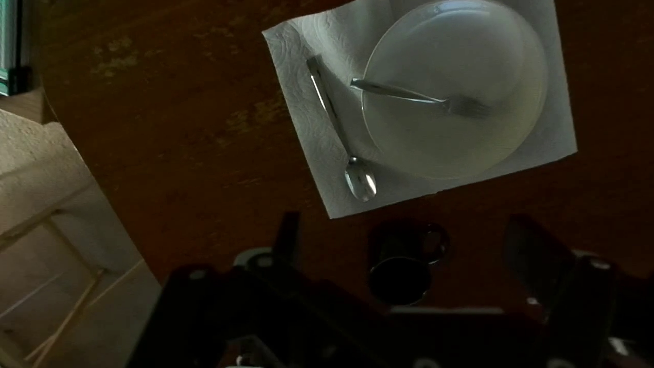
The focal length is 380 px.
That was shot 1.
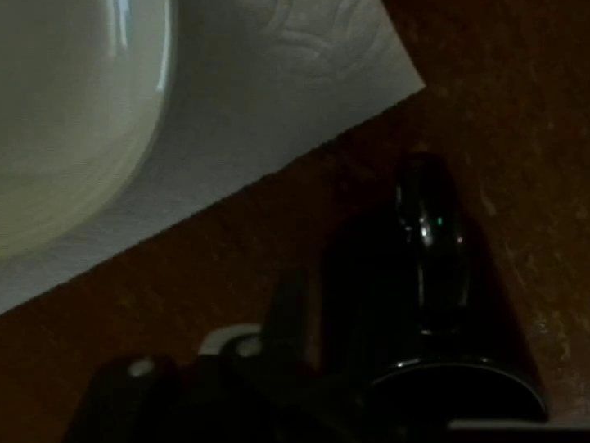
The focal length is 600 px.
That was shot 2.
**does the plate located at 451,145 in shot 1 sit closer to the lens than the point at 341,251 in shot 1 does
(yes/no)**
yes

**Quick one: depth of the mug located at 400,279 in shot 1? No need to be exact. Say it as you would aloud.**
fifty-two centimetres

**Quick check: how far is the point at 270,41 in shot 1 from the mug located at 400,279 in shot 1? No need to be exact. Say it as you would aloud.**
thirty-six centimetres

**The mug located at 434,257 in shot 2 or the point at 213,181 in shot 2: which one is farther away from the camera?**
the point at 213,181 in shot 2

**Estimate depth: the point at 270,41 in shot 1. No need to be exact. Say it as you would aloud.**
forty-eight centimetres

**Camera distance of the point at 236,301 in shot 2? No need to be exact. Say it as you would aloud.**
thirty centimetres

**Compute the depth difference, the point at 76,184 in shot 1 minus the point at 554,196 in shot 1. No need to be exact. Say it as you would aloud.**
ninety-eight centimetres

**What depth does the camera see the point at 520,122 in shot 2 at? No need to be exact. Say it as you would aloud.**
twenty-four centimetres

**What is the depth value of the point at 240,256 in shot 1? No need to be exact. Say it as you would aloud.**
sixty-one centimetres

